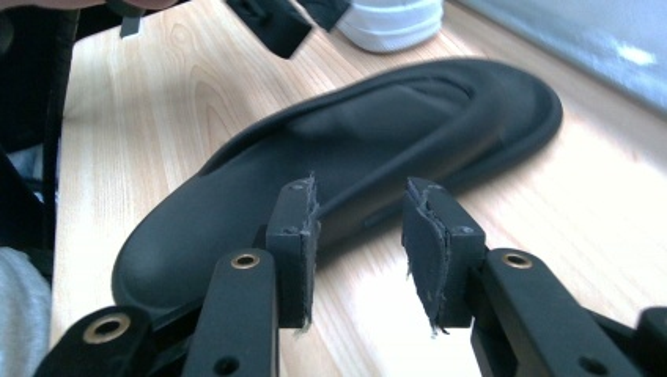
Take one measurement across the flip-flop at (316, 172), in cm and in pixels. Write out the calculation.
True size ≈ 27.7 cm
Edge pixels: (120, 254), (540, 80)
Size in the image = sqrt((540 - 120)^2 + (254 - 80)^2) = 455 px
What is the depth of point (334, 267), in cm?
19.0
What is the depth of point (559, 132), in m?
0.223
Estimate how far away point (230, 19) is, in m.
0.372
